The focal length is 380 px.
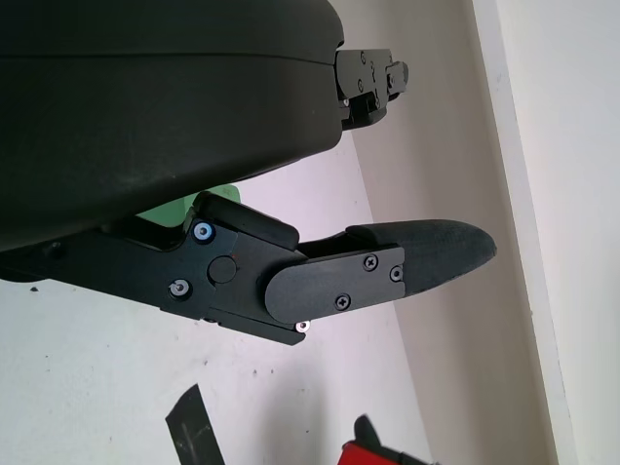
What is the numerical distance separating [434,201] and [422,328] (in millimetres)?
224

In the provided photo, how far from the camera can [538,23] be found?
0.505 m

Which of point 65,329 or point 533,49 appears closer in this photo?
point 65,329

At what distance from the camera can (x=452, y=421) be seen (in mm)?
697

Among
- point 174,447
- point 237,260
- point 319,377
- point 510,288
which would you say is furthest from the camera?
point 510,288

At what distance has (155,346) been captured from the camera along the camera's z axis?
20.2 cm

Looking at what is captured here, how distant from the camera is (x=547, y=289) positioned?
585 millimetres

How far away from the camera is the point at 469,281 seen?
0.621m

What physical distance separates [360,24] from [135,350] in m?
0.553

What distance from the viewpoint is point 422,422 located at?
27.83 inches

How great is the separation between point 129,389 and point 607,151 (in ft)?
2.066

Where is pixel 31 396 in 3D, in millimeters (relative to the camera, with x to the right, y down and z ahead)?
(-107, 63, 146)

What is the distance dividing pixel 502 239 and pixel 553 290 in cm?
11.0

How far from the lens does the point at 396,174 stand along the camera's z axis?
610mm

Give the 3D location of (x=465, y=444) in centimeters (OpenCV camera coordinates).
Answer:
(28.7, 39.0, 70.2)

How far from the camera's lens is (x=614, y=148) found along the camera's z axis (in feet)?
1.700

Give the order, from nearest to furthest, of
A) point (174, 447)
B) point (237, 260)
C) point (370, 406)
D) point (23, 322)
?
point (237, 260) < point (23, 322) < point (174, 447) < point (370, 406)

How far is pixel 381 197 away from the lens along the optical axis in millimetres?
626

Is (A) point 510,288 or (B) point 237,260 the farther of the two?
(A) point 510,288

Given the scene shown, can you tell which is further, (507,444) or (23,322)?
(507,444)

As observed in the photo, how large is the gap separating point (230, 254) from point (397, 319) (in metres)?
0.630

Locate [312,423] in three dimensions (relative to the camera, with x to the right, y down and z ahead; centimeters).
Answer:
(0.2, 16.9, 33.8)

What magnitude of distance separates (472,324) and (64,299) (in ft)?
2.031
